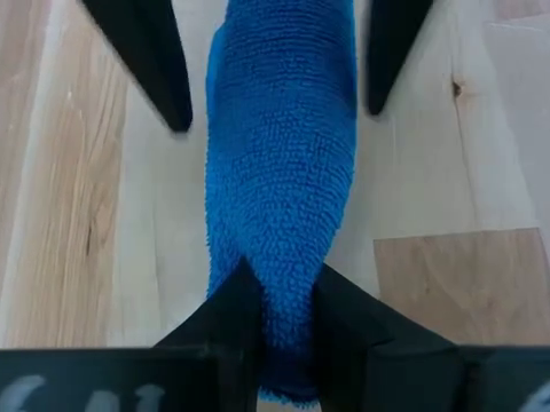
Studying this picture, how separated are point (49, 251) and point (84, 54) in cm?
7.1

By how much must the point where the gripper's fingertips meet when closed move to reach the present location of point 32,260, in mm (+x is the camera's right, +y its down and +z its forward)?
(-79, -3, 4)

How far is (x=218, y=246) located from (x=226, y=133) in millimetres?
29

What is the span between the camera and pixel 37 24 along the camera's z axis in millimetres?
132

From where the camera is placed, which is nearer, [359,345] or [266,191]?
[359,345]

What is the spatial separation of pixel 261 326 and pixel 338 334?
0.66 inches

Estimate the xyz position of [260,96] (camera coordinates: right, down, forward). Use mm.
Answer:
(-4, -28, 94)

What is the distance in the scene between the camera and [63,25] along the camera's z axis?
0.131 metres

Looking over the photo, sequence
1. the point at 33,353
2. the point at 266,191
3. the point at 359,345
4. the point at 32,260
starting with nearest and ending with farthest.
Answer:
the point at 33,353
the point at 359,345
the point at 266,191
the point at 32,260

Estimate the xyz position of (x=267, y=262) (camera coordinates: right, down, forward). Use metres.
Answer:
(-0.002, 0.013, 0.085)

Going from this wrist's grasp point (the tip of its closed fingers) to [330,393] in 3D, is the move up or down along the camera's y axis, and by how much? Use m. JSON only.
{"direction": "down", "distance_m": 0.019}

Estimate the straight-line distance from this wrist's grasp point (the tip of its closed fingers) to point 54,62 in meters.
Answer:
0.110

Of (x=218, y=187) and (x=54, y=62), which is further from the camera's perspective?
(x=54, y=62)

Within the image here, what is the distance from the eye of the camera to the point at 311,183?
8.9cm

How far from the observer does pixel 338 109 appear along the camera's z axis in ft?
0.315

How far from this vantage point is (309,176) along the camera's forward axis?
8.9 centimetres

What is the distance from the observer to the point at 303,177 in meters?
0.089

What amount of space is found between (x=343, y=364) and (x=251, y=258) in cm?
3.0

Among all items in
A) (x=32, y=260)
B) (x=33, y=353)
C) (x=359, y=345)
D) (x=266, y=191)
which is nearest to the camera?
(x=33, y=353)

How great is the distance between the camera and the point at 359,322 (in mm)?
68

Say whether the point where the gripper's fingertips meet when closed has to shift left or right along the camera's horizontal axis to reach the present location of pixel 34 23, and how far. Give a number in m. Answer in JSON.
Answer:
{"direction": "left", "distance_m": 0.092}

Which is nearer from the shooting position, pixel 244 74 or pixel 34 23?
pixel 244 74

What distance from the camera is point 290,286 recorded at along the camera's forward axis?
3.29 inches

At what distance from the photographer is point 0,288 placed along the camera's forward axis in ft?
0.369

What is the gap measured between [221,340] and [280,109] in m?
0.057

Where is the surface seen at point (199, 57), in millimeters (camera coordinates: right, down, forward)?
(-27, -52, 129)
